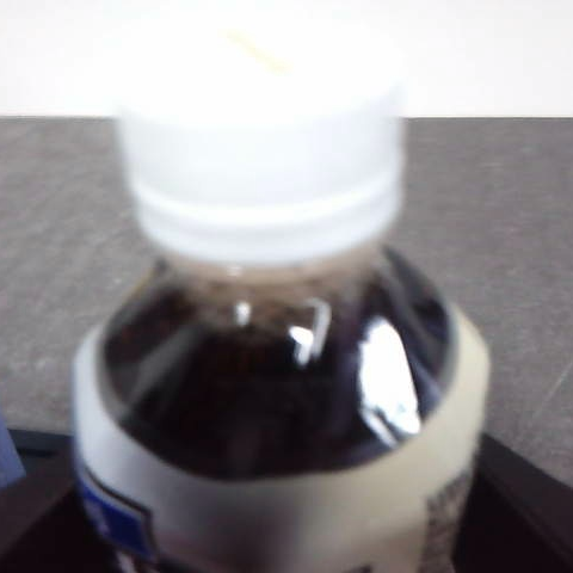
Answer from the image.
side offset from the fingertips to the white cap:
Left by 0.005 meters
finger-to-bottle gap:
0.064 meters
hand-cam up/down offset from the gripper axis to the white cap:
Up by 0.064 meters
